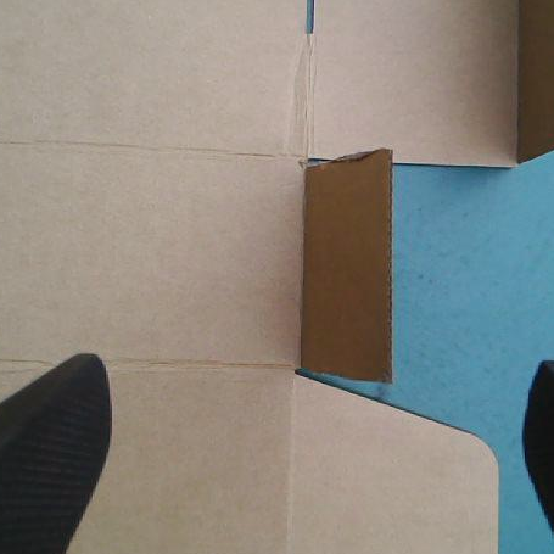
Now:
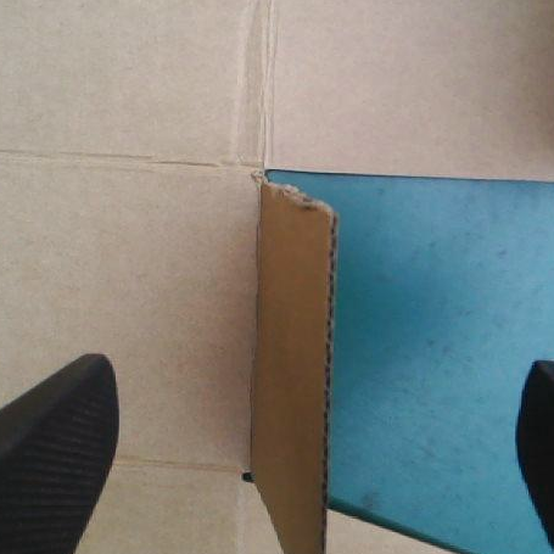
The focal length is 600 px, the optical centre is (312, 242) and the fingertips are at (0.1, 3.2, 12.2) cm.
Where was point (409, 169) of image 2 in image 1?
[404, 158]
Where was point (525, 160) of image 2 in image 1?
[477, 152]
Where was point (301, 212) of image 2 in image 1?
[356, 161]
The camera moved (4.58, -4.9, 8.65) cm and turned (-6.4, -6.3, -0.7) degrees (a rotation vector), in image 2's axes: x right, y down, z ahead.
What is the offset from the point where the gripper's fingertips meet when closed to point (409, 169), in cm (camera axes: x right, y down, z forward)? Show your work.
Match in image 1: (404, 158)
Lens distortion: small
Without the rotation = (404, 158) rotated by (6.4, 6.3, 0.7) degrees = (477, 87)
Shift in y = 87 - 169 = -82 px
Pixels from centre = 87 - 242 = -155 px
Depth = (focal length · move down - pixels from centre · move ahead) / shift = (600 · (-4.9) - (-155) · 8.65) / (-82) = (-2940 - (-1340.75)) / (-82) = -1599.25 / (-82) = 19.5 cm
Right of the camera = (x - centre x) · depth / focal length = (409 - 312) · 19.5 / 600 = 3.2 cm
Down from the camera = (y - centre y) · depth / focal length = (169 - 242) · 19.5 / 600 = -2.4 cm
From the fingertips = (right, down, depth) - fingertips = (3.2, -2.4, 19.5) - (0.1, 3.2, 12.2) = (3.1, -5.6, 7.3) cm
Is that point where the fingertips would close? no
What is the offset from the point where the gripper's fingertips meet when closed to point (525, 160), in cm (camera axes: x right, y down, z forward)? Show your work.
Match in image 1: (477, 152)
Lens distortion: small
Without the rotation = (477, 152) rotated by (6.4, 6.3, 0.7) degrees = (557, 80)
Shift in y = 80 - 160 = -80 px
Pixels from centre = 80 - 242 = -162 px
Depth = (focal length · move down - pixels from centre · move ahead) / shift = (600 · (-4.9) - (-162) · 8.65) / (-80) = (-2940 - (-1401.3)) / (-80) = -1538.7 / (-80) = 19.2 cm
Right of the camera = (x - centre x) · depth / focal length = (525 - 312) · 19.2 / 600 = 6.8 cm
Down from the camera = (y - centre y) · depth / focal length = (160 - 242) · 19.2 / 600 = -2.6 cm
From the fingertips = (right, down, depth) - fingertips = (6.8, -2.6, 19.2) - (0.1, 3.2, 12.2) = (6.7, -5.8, 7.0) cm
Is that point where the fingertips would close? no
